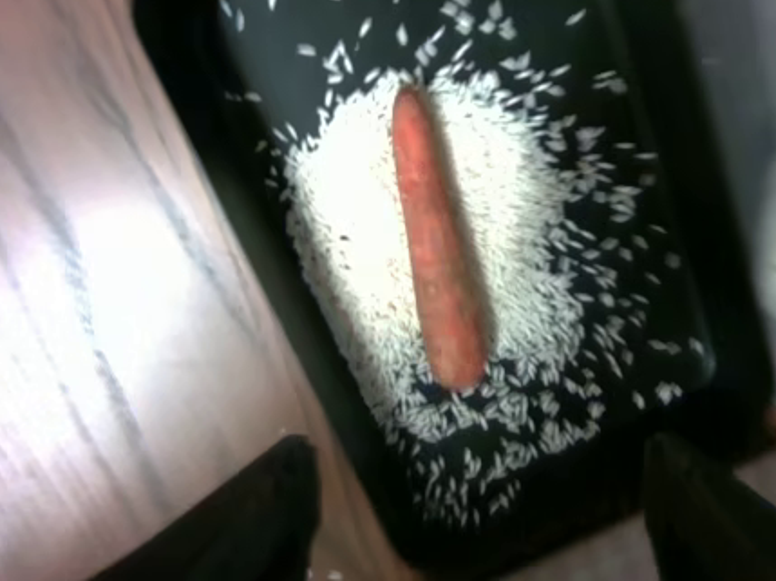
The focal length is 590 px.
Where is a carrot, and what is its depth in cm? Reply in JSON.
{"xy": [444, 294], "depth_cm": 24.2}
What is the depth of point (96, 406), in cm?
25.7
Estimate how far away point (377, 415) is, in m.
0.275
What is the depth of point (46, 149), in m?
0.231
